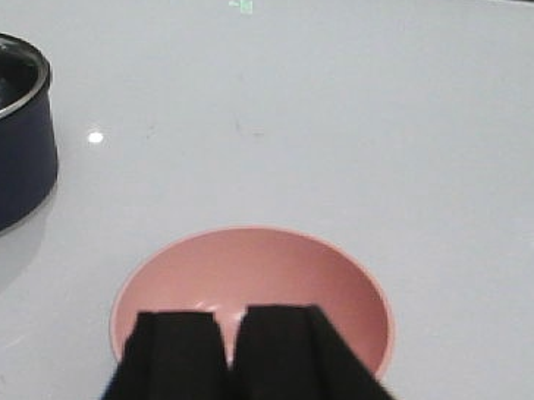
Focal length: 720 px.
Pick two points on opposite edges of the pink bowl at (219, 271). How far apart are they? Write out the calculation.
Physical size ≈ 13.1 cm
Edges: (123, 288), (388, 306)
Size in pixels = √((388 - 123)² + (306 - 288)²) = 266 px
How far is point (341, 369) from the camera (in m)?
0.095
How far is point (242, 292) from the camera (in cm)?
40.7
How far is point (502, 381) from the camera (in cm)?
38.3
